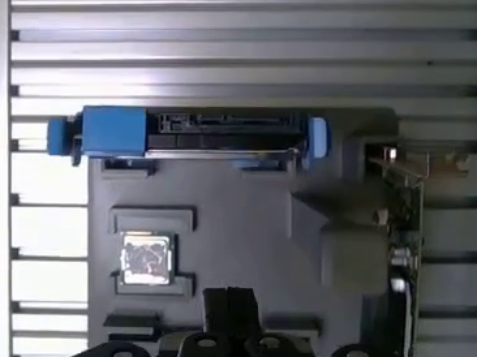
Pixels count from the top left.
From the viewpoint of this photo, the small square silver processor chip at pixel column 146, row 252 is 35 cm away.
The real-world width of the small square silver processor chip at pixel column 146, row 252 is close to 4 cm.
